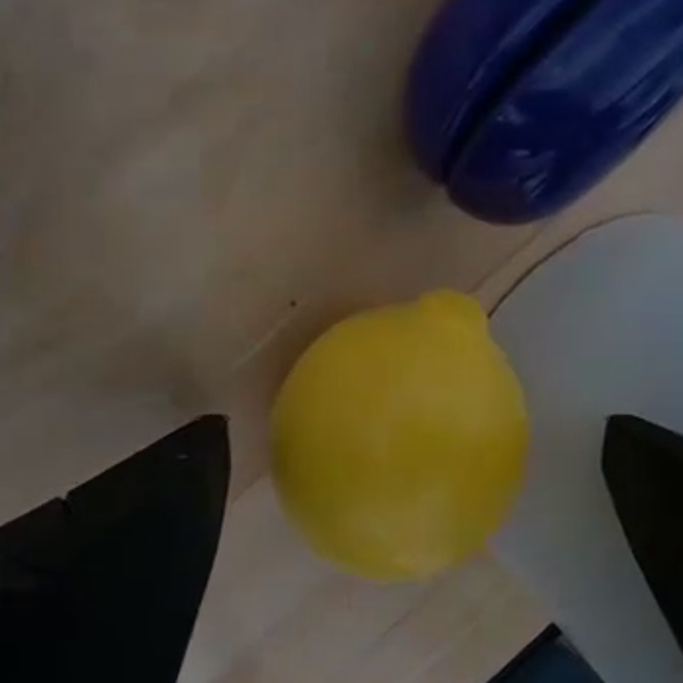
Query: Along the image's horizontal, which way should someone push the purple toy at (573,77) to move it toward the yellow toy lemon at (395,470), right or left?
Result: Left.
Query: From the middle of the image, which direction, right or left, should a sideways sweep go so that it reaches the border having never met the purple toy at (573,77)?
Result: Left.
